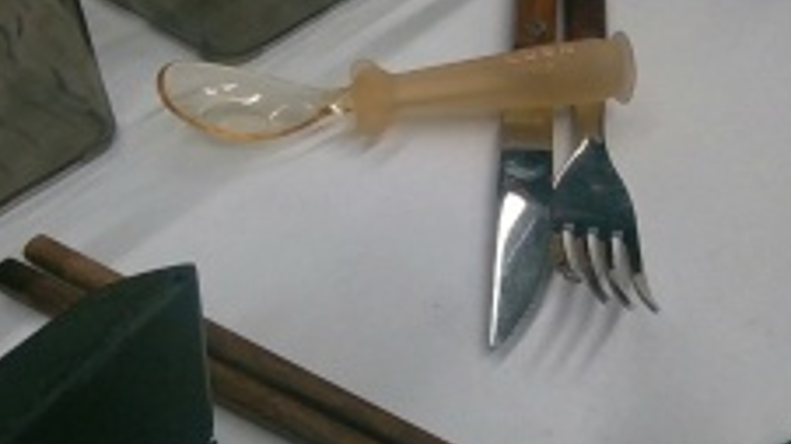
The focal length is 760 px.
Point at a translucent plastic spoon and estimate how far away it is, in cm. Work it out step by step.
Location: (239, 103)
Edges: (167, 106), (631, 74)
Apparent size = sqrt((631 - 167)^2 + (106 - 74)^2) = 465 px
Real size: about 12.8 cm
Depth = focal length * real size / apparent size = 760 * 12.8 / 465 = 20.9 cm
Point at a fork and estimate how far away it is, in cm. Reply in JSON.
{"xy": [593, 218], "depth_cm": 19.7}
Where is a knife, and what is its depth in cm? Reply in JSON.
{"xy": [526, 131], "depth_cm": 21.4}
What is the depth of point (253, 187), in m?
0.196
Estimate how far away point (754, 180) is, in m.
0.220
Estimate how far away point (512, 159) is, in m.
0.207
